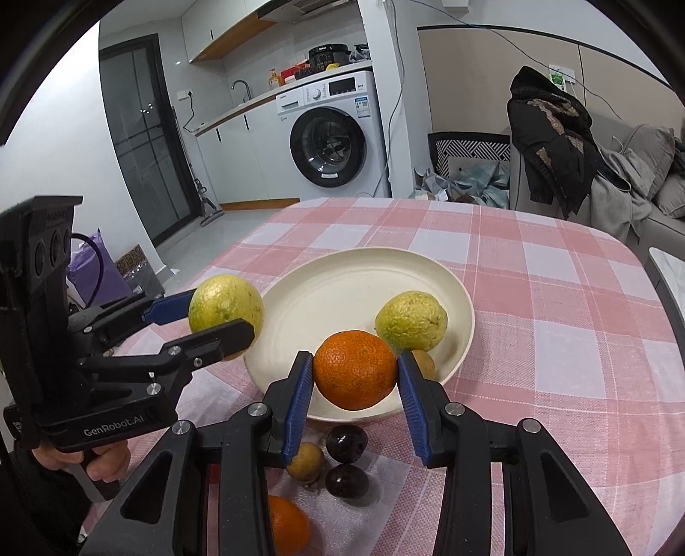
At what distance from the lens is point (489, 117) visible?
1.181m

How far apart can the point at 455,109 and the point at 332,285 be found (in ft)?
5.385

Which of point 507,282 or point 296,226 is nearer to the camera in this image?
point 507,282

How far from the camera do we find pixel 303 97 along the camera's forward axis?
110.3cm

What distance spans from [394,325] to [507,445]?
125 mm

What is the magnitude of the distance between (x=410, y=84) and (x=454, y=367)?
1429mm

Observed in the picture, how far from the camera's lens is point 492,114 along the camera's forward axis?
45.68 inches

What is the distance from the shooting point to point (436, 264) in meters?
0.250

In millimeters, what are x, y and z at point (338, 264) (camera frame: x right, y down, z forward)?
(-18, -33, 295)

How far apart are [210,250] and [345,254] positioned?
1.659 m

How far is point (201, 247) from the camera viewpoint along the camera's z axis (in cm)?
169.8

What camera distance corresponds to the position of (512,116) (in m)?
0.671

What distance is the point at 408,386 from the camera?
0.096m

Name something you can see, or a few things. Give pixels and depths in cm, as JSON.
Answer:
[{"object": "pink checked tablecloth", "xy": [535, 299], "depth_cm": 22.2}, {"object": "orange", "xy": [355, 370], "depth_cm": 10.7}, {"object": "small tan fruit", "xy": [305, 461], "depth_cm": 13.3}]

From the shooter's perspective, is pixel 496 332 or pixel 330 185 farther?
pixel 330 185

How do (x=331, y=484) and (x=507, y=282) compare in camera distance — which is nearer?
(x=331, y=484)

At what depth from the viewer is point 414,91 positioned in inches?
41.82

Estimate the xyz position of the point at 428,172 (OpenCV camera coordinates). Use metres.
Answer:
(0.388, -0.641, 1.233)
